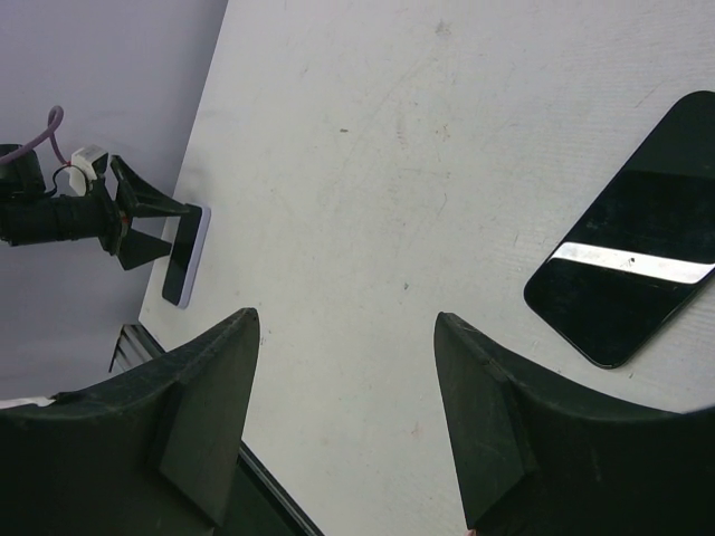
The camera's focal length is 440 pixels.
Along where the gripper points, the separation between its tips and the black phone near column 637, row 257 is 74 millimetres.
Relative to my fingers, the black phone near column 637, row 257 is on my right.
